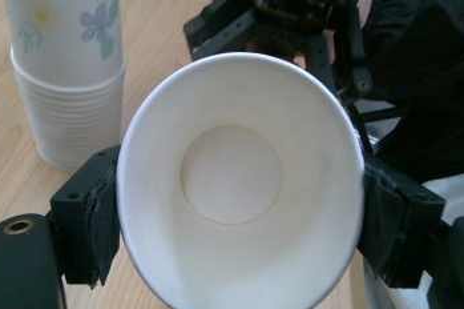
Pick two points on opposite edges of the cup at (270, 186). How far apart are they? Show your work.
Physical span: about 7.2 cm
Endpoints: (117, 186), (362, 186)
Apparent span = 362 - 117 = 245 px
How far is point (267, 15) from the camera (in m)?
0.182
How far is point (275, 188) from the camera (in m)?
0.130
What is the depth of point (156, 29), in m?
0.405
